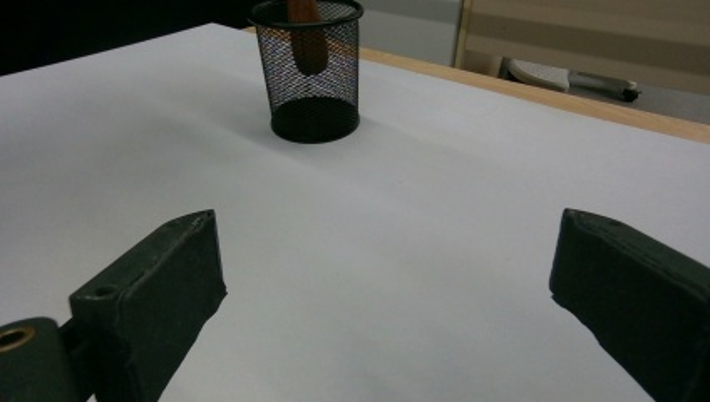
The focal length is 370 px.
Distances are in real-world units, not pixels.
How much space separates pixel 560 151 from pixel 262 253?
250 millimetres

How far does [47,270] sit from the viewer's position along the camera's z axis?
20.9 cm

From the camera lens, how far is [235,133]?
0.33 meters

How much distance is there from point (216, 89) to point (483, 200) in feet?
1.03

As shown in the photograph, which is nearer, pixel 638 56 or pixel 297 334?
pixel 297 334

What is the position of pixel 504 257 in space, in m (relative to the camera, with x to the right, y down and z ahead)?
(0.088, 0.033, 0.213)

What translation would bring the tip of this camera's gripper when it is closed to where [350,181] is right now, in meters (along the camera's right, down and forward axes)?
(-0.011, -0.020, 0.159)

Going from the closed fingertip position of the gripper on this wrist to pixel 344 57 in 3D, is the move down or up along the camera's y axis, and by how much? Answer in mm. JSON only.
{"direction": "up", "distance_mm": 118}

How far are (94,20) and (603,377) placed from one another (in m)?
1.10

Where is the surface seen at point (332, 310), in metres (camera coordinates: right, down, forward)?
(-0.011, 0.057, 0.187)

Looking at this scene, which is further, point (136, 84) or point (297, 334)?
point (136, 84)

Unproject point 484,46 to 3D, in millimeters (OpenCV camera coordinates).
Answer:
(499, -591, 1387)

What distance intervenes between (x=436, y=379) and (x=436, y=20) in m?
1.49

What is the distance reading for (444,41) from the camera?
1.42m

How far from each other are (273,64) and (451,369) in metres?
0.24

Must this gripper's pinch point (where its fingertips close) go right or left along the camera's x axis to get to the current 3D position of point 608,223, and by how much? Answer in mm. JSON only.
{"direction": "right", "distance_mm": 48}

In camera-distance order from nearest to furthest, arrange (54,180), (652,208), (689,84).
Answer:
(652,208)
(54,180)
(689,84)

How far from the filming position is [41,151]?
310 millimetres

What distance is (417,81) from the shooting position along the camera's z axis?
41.8 centimetres

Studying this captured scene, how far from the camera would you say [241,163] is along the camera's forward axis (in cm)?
29.3

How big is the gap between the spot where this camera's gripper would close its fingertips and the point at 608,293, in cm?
5.9

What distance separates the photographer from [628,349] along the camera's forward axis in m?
0.07

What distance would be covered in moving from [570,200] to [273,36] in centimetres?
24.2

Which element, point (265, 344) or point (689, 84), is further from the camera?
point (689, 84)

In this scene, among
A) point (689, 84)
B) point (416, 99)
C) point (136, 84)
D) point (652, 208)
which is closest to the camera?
point (652, 208)

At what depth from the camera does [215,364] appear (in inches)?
6.51

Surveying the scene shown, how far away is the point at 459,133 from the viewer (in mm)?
325
